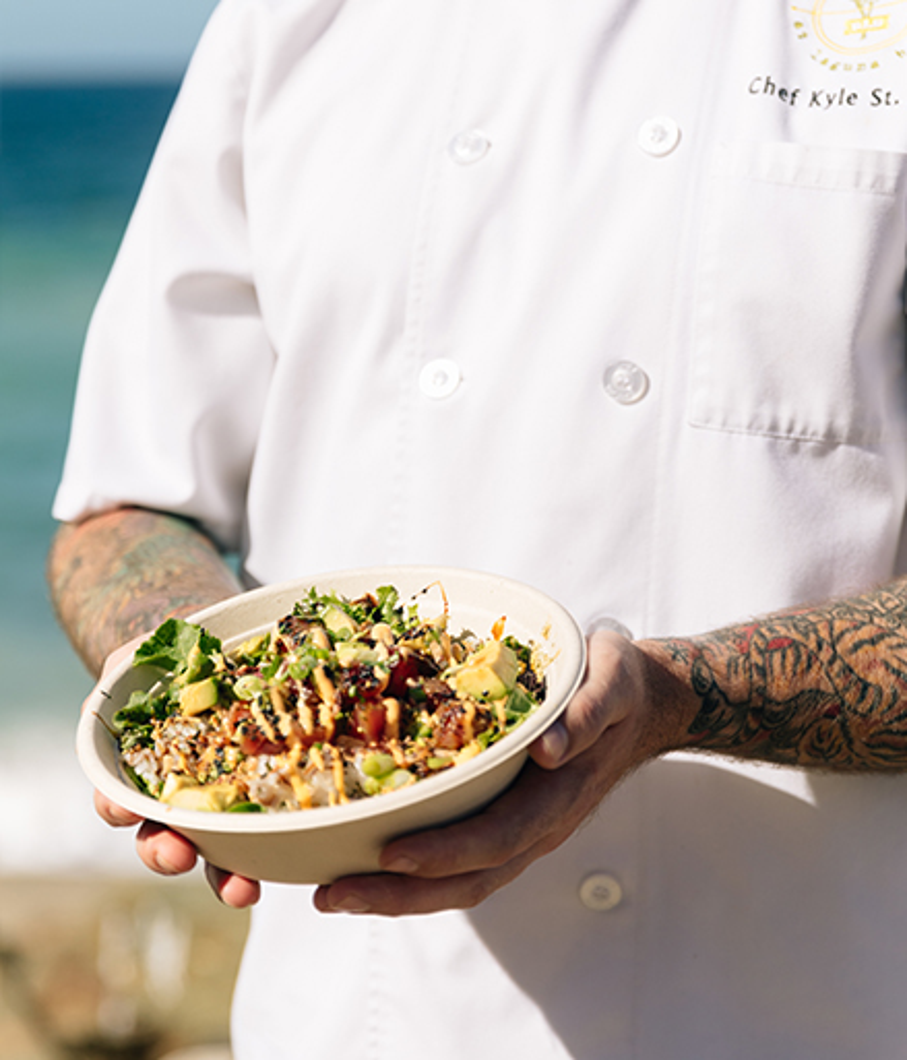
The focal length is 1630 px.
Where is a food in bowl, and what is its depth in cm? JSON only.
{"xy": [323, 705], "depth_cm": 63.6}
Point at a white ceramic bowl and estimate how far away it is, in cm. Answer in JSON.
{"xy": [370, 815], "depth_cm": 57.8}
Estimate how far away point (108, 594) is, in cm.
86.5
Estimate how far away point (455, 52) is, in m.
0.827
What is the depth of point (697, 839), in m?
0.790
